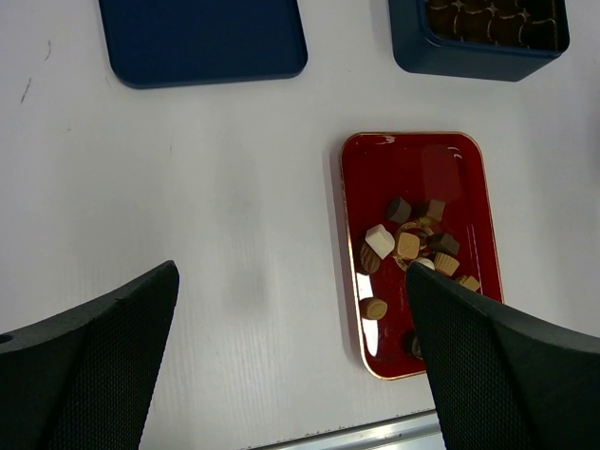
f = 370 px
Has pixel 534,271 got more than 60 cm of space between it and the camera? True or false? false
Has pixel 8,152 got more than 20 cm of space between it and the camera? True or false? true
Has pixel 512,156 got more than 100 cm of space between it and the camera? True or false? false
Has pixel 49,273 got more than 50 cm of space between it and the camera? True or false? false
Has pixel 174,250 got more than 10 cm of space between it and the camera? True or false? true
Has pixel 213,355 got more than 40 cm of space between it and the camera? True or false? false
